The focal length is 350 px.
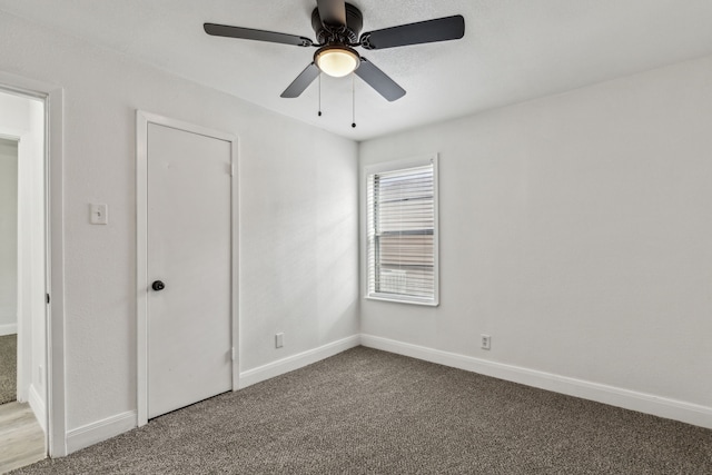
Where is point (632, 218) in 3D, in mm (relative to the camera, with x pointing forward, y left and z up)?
(2633, -2066, 141)

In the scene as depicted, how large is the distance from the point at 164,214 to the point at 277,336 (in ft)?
4.96

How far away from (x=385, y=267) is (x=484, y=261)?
1.23 meters

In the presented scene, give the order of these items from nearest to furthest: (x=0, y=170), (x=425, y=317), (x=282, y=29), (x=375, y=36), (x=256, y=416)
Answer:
1. (x=375, y=36)
2. (x=282, y=29)
3. (x=256, y=416)
4. (x=425, y=317)
5. (x=0, y=170)

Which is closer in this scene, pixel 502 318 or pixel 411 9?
pixel 411 9

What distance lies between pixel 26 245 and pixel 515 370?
425 centimetres

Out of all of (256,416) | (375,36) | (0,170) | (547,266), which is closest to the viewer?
(375,36)

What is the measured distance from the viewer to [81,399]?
2174 mm

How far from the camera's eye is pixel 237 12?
1.94 meters

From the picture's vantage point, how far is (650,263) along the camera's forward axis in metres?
2.57

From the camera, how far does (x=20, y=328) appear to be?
9.41 ft

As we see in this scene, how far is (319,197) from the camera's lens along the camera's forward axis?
3822 millimetres

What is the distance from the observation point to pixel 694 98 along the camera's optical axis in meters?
2.42

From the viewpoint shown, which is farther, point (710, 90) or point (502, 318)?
point (502, 318)

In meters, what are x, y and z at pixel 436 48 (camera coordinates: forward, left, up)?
(2.27, -0.52, 1.22)

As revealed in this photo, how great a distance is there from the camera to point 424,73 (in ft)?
8.59

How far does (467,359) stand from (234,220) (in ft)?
8.37

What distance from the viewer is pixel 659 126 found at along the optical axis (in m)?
2.54

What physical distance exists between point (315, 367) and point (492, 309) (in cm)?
182

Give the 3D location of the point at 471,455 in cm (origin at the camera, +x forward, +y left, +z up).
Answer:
(207, -68, -128)

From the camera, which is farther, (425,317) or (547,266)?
(425,317)

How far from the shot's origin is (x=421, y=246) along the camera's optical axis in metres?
3.87

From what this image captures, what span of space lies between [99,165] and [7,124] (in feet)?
4.20
